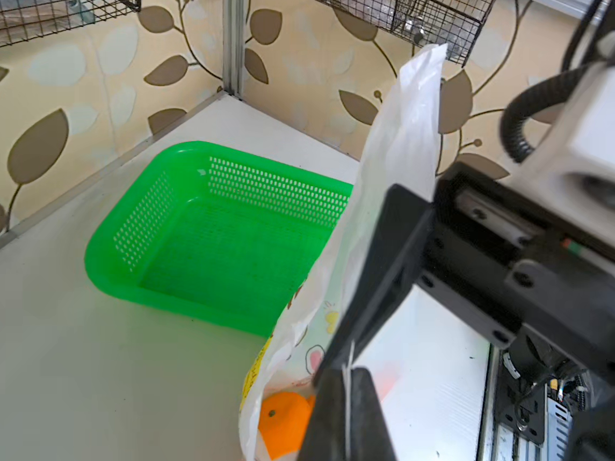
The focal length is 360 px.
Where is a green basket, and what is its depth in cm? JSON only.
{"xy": [207, 243], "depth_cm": 57.6}
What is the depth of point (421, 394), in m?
0.504
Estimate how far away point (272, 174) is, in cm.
60.4
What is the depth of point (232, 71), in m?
0.863
